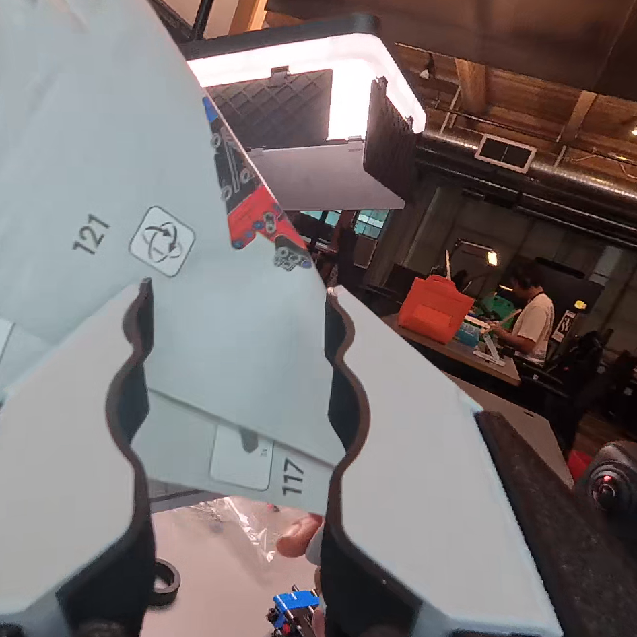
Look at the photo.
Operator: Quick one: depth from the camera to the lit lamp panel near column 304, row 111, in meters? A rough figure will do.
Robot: Along the camera's viewing axis, the lit lamp panel near column 304, row 111 is 0.41 m out.
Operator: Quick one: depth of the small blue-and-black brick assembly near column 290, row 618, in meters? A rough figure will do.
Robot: Along the camera's viewing axis, the small blue-and-black brick assembly near column 290, row 618 is 0.42 m out.
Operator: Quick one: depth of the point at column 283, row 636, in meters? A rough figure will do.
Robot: Along the camera's viewing axis, the point at column 283, row 636 is 0.44 m out.
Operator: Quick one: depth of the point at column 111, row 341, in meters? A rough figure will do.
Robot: Along the camera's viewing axis, the point at column 111, row 341 is 0.10 m out.
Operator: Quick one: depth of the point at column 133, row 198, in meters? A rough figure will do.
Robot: Along the camera's viewing axis, the point at column 133, row 198 is 0.14 m out.
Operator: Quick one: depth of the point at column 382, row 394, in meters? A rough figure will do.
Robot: Along the camera's viewing axis, the point at column 382, row 394 is 0.10 m out.
